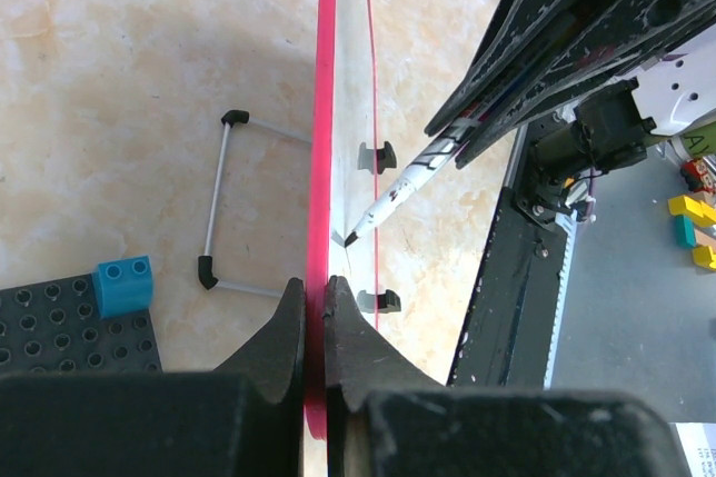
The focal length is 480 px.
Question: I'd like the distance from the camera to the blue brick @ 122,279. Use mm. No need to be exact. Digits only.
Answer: 297

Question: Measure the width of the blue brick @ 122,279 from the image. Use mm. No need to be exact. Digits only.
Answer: 34

